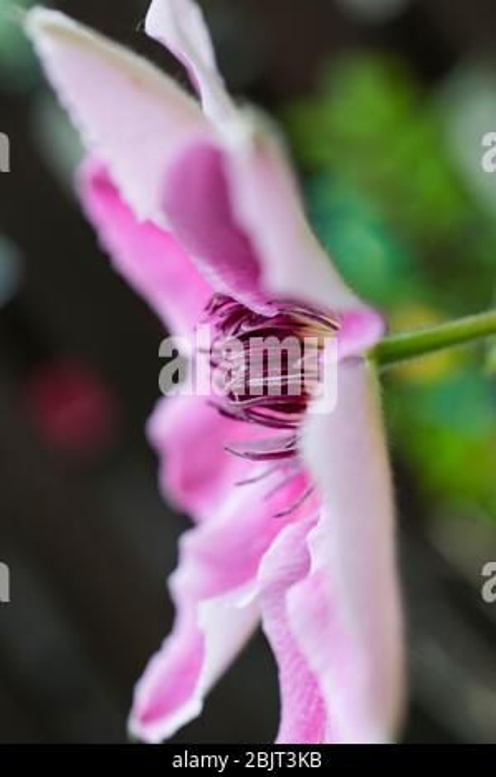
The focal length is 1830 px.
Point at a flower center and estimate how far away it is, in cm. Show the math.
Position in the image: (268, 369)
Edge pixels: (270, 460), (273, 305)
Span in pixels = sqrt((273 - 270)**2 + (460 - 305)**2) = 155 px
Actual span ~ 2.6 cm
Depth = focal length * actual span / span in pixels = 1830 * 2.6 / 155 = 30.7 cm
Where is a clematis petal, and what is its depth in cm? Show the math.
Position in the image: (351, 567)
Edge pixels: (348, 362), (357, 739)
Span in pixels = sqrt((357 - 348)**2 + (739 - 362)**2) = 377 px
Actual span ~ 5.0 cm
Depth = focal length * actual span / span in pixels = 1830 * 5.0 / 377 = 24.3 cm
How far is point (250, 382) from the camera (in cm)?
30.5
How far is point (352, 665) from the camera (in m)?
0.238
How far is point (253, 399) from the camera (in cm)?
30.7
